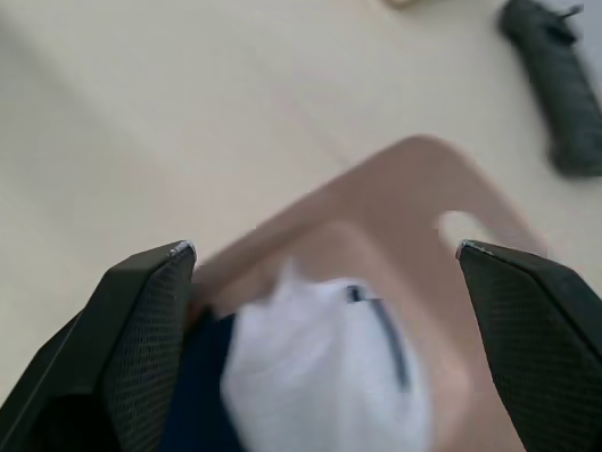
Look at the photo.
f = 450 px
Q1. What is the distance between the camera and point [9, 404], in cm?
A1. Around 5.7 centimetres

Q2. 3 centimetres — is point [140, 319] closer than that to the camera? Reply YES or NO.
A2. NO

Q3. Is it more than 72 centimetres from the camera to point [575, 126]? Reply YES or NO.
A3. NO

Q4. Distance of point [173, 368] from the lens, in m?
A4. Around 0.088 metres

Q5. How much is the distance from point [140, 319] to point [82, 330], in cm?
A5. Around 0.8 centimetres

